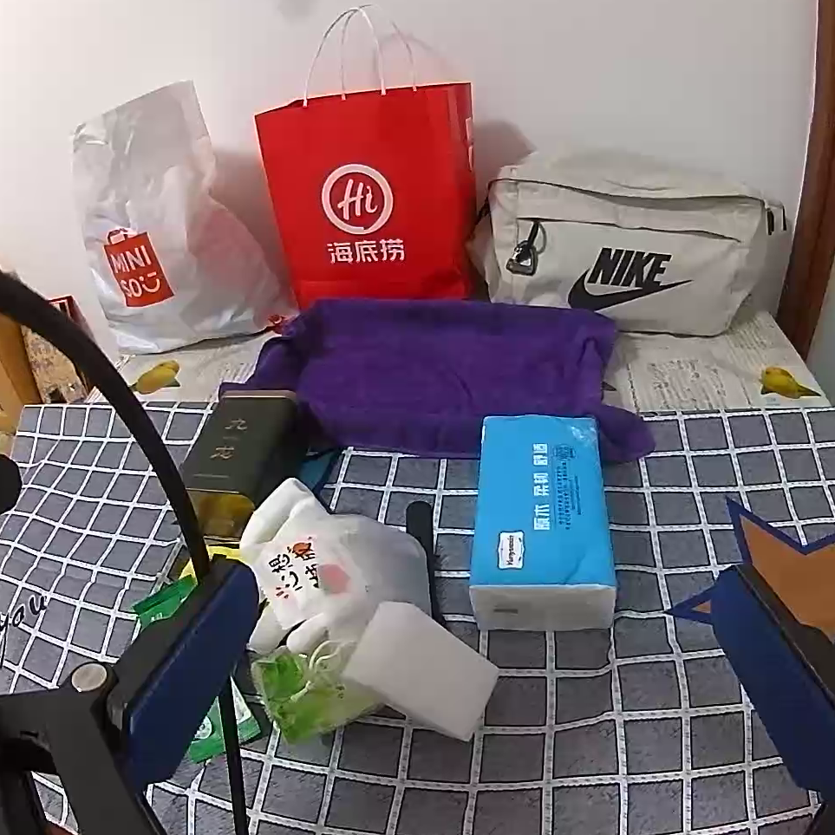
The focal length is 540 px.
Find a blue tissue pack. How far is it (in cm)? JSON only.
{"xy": [544, 559], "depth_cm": 30.8}
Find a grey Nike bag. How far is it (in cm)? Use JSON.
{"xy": [659, 246], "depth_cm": 55.7}
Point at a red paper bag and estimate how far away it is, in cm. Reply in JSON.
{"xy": [370, 180], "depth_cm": 54.2}
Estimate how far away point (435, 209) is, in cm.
55.9
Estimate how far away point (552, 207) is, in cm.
56.1
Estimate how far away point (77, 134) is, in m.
0.399
